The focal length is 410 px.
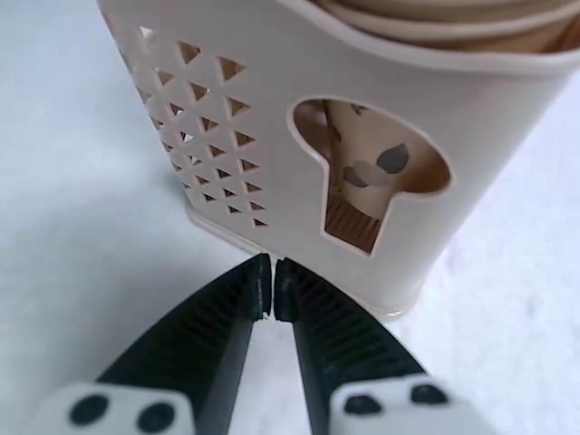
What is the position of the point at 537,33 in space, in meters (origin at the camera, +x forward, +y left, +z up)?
(0.084, -0.051, 0.036)

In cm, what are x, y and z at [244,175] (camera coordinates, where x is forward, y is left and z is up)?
(17.1, 1.7, 1.5)

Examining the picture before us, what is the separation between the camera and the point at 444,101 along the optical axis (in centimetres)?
9.1

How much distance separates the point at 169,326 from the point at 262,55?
0.242 ft

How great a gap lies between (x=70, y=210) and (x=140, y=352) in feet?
0.631

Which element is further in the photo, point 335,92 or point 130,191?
point 130,191

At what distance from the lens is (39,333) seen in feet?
0.693

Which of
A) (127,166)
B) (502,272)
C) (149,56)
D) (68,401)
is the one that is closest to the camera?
(68,401)

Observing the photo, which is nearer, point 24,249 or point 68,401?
point 68,401

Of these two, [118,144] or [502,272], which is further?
[118,144]

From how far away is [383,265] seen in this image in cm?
16.9

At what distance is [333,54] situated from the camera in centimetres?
9.7

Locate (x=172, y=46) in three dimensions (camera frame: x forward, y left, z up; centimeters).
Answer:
(13.0, 3.5, 5.2)

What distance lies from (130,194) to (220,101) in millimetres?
142

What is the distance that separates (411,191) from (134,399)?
93 mm

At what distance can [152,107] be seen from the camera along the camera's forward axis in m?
0.167

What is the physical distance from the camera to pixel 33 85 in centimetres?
31.2

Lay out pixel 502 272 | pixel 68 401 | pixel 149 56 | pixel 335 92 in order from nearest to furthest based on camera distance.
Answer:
pixel 68 401, pixel 335 92, pixel 149 56, pixel 502 272

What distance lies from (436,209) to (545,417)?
13.2cm

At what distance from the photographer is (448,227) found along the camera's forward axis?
5.26 inches

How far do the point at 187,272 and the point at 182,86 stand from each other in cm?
11.5

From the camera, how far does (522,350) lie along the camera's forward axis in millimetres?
200

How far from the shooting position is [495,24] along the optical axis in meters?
0.080
